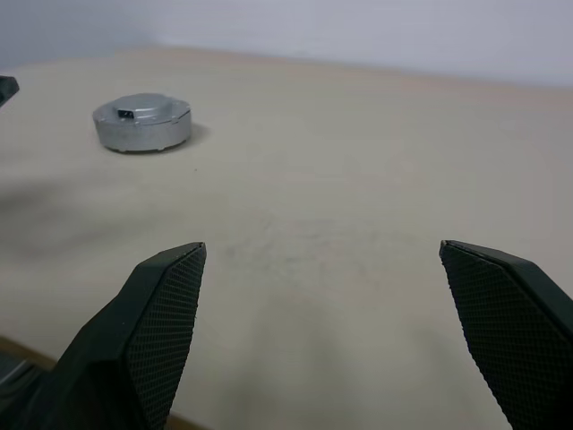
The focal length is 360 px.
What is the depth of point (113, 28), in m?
0.83
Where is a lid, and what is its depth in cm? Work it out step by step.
Location: (142, 108)
Edges: (95, 125), (191, 120)
Size in the image = sqrt((191 - 95)^2 + (125 - 120)^2) = 96 px
True size ≈ 8.7 cm
Distance from the camera = focal length * true size / size in the image = 360 * 8.7 / 96 = 32.6 cm
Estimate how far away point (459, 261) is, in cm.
9.4
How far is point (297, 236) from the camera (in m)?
0.23
